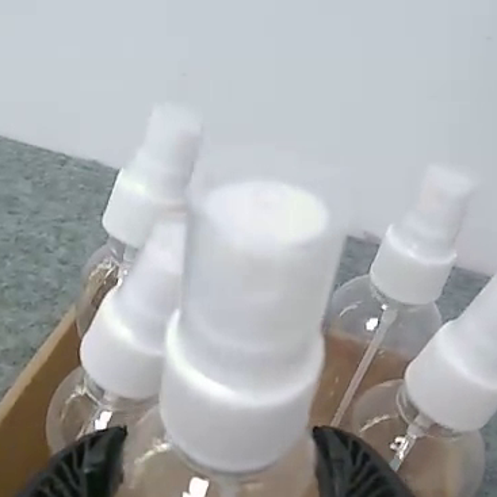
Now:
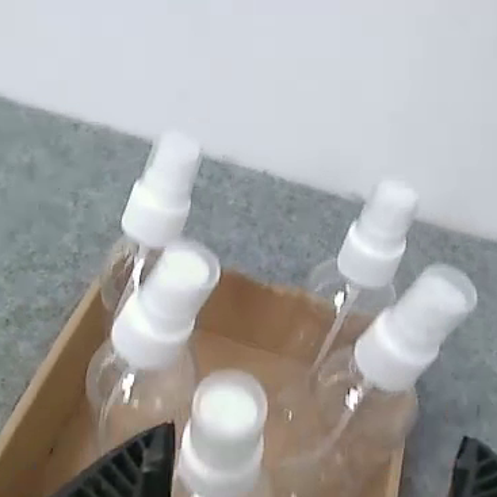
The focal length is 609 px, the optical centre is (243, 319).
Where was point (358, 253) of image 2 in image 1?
[398, 260]
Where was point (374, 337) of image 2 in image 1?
[434, 352]
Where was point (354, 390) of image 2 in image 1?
[402, 438]
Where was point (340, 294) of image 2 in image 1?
[372, 318]
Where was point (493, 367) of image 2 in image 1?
out of view
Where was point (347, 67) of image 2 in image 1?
[360, 92]
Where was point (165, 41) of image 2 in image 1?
[163, 66]
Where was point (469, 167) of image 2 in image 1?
[494, 202]
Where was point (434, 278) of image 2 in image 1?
out of view
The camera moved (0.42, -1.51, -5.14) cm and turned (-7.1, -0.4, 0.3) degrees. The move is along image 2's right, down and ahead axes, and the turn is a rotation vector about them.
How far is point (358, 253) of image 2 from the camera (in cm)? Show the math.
Same point in image 1: (398, 260)
Lens distortion: small
With the camera's turn undone = (398, 260) rotated by (7.1, 0.4, -0.3) degrees = (405, 181)
Disparity in y = 181 - 253 = -72 px
Pixels from centre = 181 - 319 = -138 px
Depth = (focal length · move down - pixels from centre · move ahead) / disparity = (609 · (-1.51) - (-138) · (-5.14)) / (-72) = (-919.59 - 709.32) / (-72) = -1628.91 / (-72) = 22.6 cm
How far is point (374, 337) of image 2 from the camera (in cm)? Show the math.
Same point in image 1: (434, 352)
Lens distortion: small
With the camera's turn undone = (434, 352) rotated by (7.1, 0.4, -0.3) degrees = (439, 275)
Disparity in x = 439 - 374 = 65 px
Pixels from centre = 439 - 243 = 196 px
Depth = (focal length · move right - pixels from centre · move ahead) / disparity = (609 · 0.42 - 196 · (-5.14)) / 65 = (255.78 - (-1007.44)) / 65 = 1263.22 / 65 = 19.4 cm
